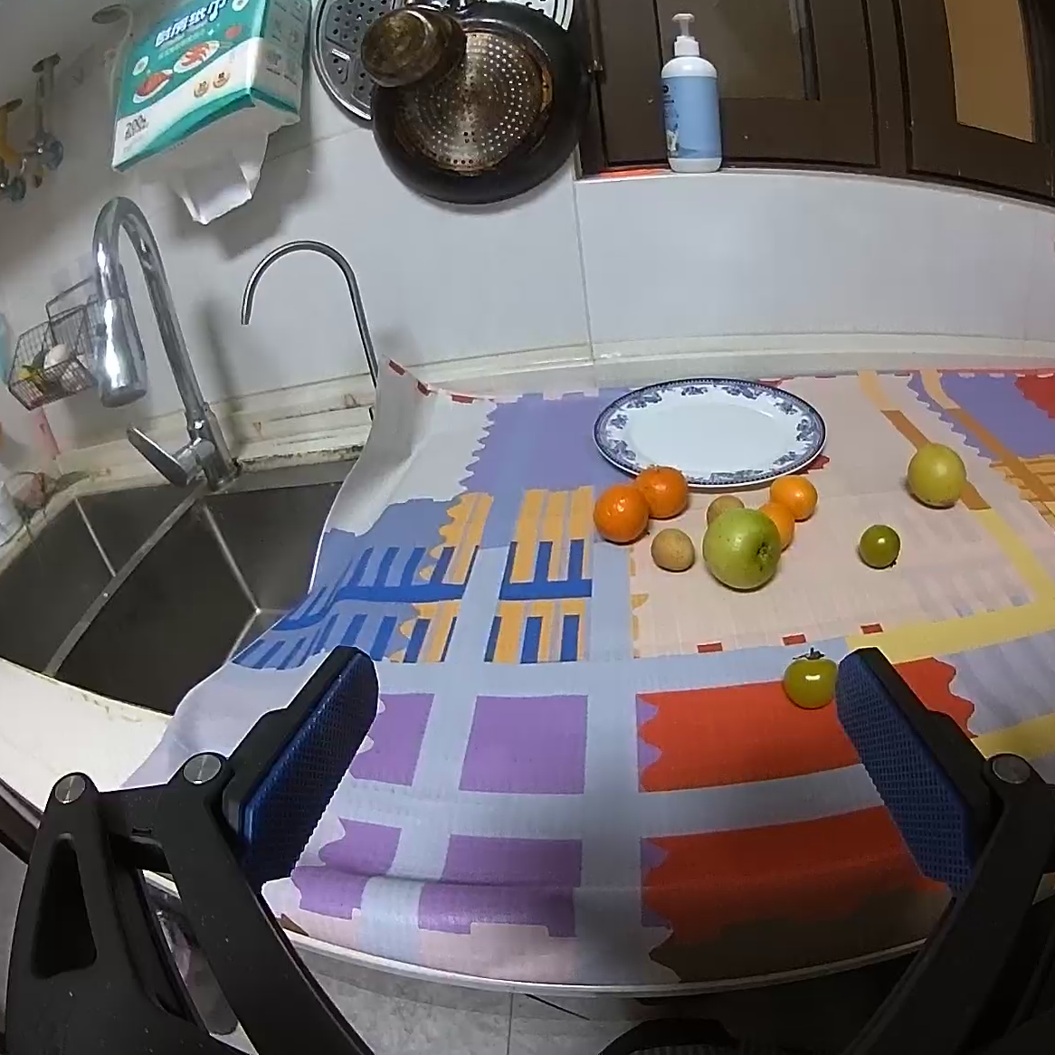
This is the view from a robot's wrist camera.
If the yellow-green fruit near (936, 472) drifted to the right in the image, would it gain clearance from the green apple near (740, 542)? Yes.
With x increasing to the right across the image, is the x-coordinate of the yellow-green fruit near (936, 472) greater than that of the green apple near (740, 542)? Yes.
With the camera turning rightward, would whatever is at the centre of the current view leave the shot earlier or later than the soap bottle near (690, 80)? Earlier.
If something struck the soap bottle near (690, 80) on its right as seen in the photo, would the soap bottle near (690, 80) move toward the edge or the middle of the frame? The middle.
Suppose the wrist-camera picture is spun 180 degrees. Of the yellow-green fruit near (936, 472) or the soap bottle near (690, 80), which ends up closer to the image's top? The yellow-green fruit.
